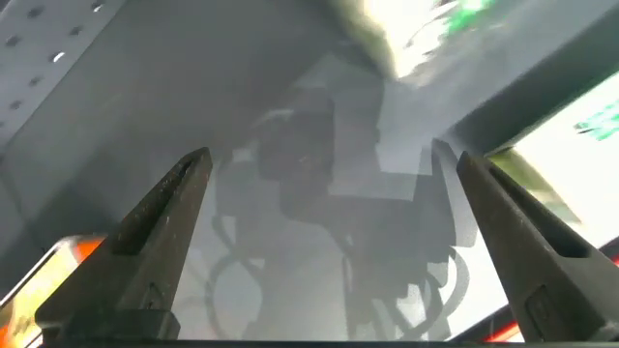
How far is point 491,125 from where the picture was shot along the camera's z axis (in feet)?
0.501

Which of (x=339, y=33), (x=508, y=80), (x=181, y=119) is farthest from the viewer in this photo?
(x=181, y=119)

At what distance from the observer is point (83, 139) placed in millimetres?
227

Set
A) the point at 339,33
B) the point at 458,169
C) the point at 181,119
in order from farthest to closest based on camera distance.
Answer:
the point at 181,119 → the point at 339,33 → the point at 458,169

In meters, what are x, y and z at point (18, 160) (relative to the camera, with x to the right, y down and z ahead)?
(-0.223, -0.014, 0.244)

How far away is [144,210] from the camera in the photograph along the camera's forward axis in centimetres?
9.2

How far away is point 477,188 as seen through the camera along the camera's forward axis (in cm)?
11.4

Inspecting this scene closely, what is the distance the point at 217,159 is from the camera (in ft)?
0.640

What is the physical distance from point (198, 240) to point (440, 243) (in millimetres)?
139

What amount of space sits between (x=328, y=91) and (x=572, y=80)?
0.372 ft

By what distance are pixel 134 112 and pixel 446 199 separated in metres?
0.201

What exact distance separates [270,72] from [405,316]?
0.152 m

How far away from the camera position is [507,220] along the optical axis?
0.313ft

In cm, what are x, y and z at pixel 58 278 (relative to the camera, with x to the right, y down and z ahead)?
(-13.3, 5.3, 16.8)

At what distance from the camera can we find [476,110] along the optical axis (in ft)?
0.510

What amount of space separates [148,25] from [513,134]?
8.99 inches

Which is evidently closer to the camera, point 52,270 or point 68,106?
point 52,270

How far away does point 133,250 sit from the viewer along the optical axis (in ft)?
0.274

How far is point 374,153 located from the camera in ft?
0.553

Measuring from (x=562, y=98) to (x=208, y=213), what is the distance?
19.3 cm

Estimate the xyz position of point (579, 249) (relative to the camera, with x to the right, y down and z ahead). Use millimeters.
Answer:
(69, 18, 81)

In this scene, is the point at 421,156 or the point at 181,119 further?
the point at 181,119
